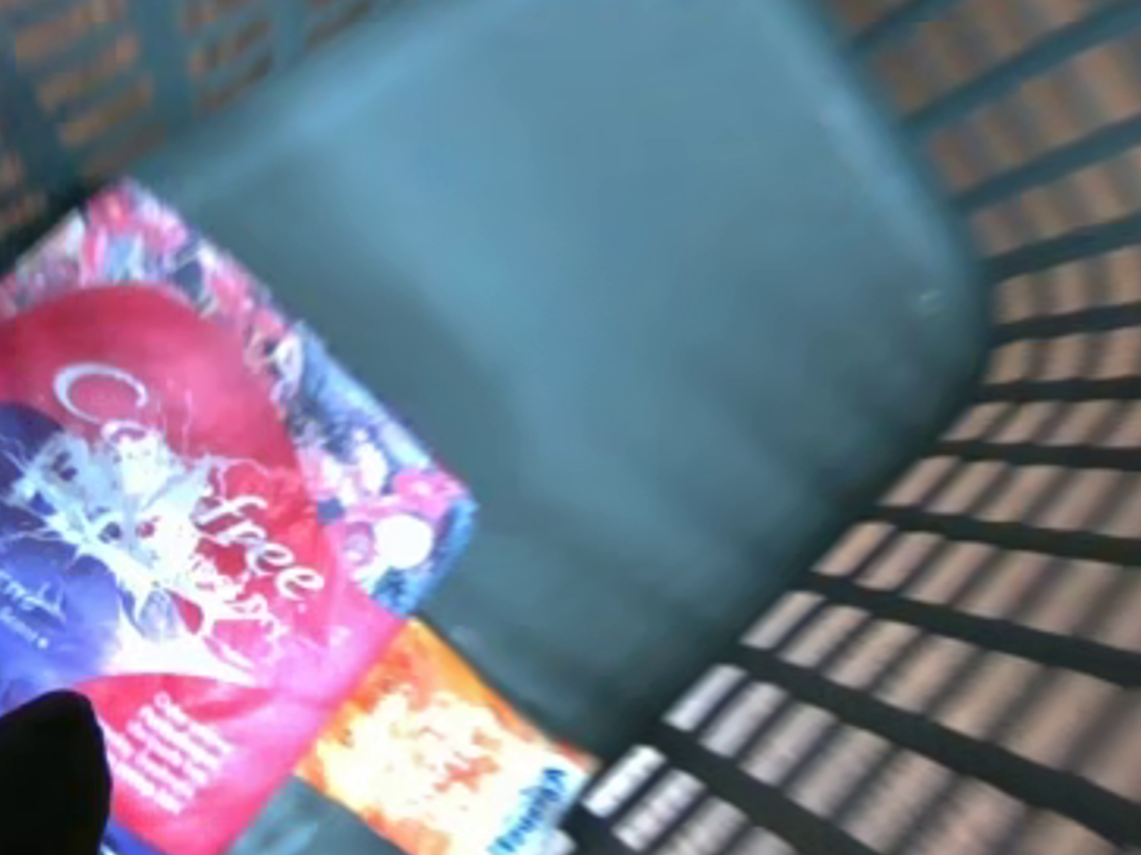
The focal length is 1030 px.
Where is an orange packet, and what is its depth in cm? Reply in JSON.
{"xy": [435, 762], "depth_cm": 28.4}
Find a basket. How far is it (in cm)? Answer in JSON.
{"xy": [938, 209], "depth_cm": 38.9}
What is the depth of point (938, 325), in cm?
39.5
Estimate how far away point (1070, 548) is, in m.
0.281
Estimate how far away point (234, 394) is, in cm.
25.1
